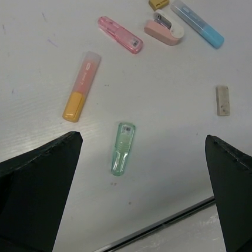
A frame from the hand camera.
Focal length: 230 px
**Which one is closer to the fingertips here, the green stick at x=122, y=156 or the pink stick at x=119, y=35?**
green stick

**Which one is closer to the fingertips here, the tan eraser at x=222, y=100 or the orange highlighter at x=82, y=86?**
orange highlighter

**How far are the tips of the gripper jaws from the small yellow block at x=159, y=0 in cm? Number only.**
34.5

**Check whether the end effector's approach axis comes within 5 centimeters of the blue highlighter at x=198, y=22. Return a boolean.**
False

**What forward distance along the gripper's axis separates the fingertips from the blue highlighter at x=198, y=22 in cm? Number only.**
31.2

